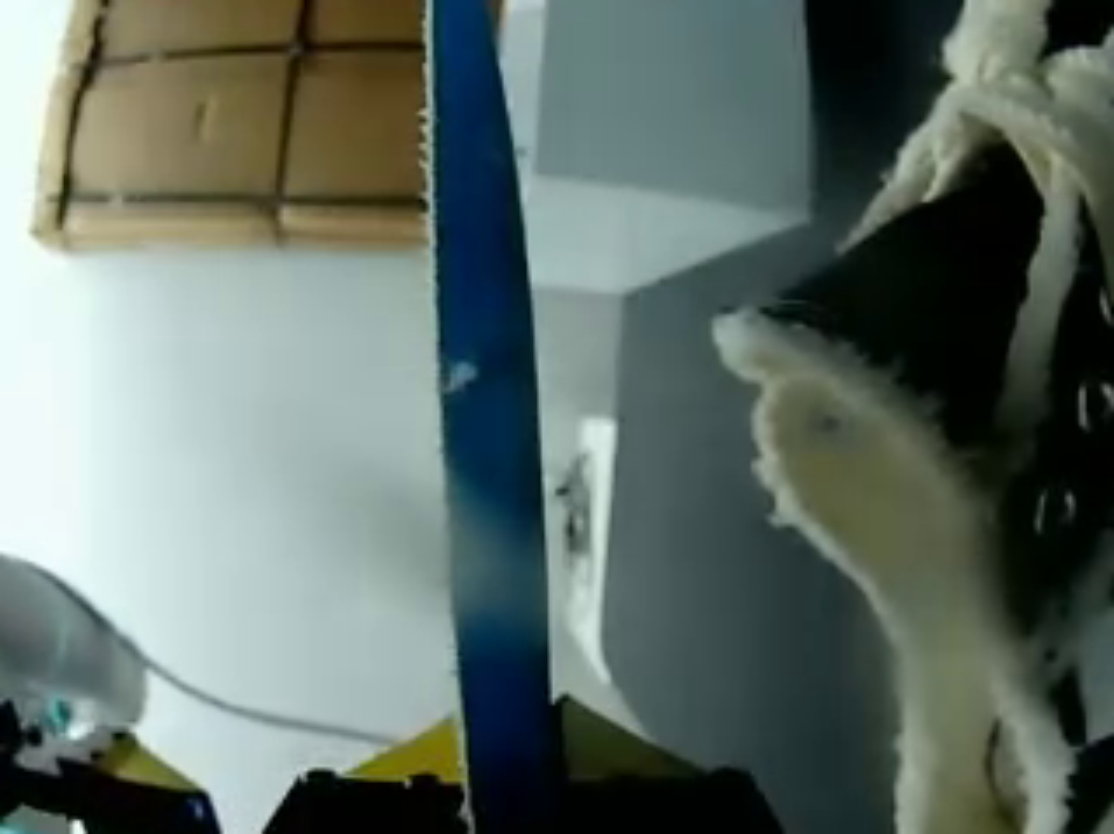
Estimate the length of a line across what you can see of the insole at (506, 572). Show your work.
Physical span ≈ 1.0 cm
Opposite edges: (450, 575), (548, 570)
Span in pixels = sqrt((548 - 450)^2 + (575 - 570)^2) = 98 px
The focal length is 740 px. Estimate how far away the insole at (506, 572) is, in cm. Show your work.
Distance from the camera = focal length * physical span / span in pixels = 740 * 1.0 / 98 = 7.6 cm
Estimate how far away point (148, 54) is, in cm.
132.8
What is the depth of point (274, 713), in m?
1.556
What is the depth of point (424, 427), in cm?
154.8
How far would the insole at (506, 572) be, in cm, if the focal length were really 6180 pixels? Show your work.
Distance from the camera = focal length * physical span / span in pixels = 6180 * 1.0 / 98 = 63.1 cm
